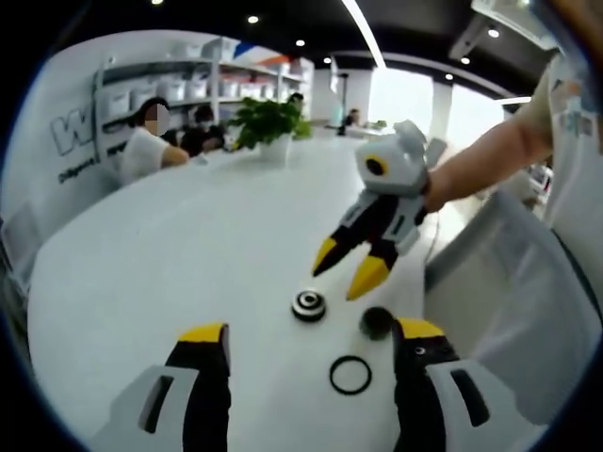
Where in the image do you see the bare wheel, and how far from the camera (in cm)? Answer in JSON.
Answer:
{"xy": [378, 323], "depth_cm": 20.0}

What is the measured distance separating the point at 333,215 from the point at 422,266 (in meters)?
0.223

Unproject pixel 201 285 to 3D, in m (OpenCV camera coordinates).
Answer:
(-0.158, 0.081, 0.259)

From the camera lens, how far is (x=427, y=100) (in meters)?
3.607

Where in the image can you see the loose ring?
(350, 374)

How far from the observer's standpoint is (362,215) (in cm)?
23.2

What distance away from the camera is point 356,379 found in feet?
0.534

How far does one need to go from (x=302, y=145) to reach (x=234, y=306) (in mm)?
1181

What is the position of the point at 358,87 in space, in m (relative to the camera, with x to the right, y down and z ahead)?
(1.338, -3.799, 4.159)

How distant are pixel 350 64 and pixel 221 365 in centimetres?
604.6

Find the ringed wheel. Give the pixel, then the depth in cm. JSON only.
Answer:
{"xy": [309, 305], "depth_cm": 22.4}

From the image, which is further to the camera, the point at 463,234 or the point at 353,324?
the point at 463,234

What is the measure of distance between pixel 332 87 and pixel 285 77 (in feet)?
6.772

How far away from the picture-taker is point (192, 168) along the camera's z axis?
810 millimetres

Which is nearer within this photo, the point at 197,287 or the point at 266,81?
the point at 197,287

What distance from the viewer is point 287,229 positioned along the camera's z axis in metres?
0.394

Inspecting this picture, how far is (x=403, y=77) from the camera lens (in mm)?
3564

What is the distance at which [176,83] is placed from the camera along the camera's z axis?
4.176 feet

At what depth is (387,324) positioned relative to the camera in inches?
7.79

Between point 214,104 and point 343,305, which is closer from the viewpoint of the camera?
point 343,305
